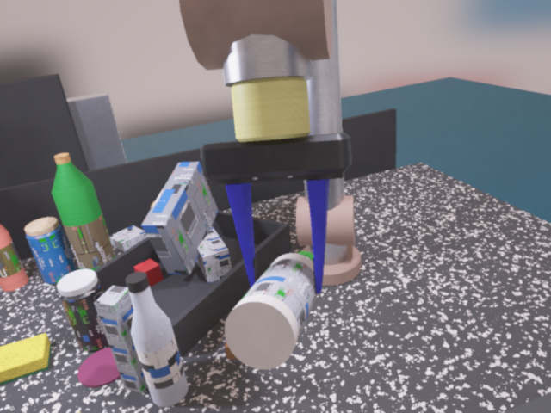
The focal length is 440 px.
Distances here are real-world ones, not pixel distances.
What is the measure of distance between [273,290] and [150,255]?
0.775m

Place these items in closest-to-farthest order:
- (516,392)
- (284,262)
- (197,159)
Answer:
(284,262) < (516,392) < (197,159)

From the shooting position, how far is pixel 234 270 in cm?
90.4

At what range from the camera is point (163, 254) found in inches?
37.02

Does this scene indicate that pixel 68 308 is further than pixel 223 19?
Yes

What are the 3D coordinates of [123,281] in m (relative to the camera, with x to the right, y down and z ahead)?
(-0.356, 0.176, 1.024)

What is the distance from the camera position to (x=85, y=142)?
2.714m

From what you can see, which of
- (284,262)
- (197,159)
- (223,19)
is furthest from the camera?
(197,159)

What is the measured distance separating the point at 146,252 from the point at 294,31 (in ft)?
2.718

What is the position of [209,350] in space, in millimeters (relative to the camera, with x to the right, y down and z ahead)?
(-122, 266, 808)

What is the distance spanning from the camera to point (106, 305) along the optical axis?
0.661 metres

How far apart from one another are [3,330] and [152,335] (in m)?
0.493

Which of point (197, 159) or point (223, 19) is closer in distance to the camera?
point (223, 19)

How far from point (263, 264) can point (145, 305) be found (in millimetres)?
390

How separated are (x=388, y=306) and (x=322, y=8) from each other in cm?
65.6

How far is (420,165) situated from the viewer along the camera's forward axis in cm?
149.8

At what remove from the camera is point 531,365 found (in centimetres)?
69.8

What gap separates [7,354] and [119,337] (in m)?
0.293

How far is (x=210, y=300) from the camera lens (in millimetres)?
845

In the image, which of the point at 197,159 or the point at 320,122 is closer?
the point at 320,122

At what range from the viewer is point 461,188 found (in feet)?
4.286

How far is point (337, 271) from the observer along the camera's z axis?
36.61 inches

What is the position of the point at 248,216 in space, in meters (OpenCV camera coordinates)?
(-0.027, 0.010, 0.435)
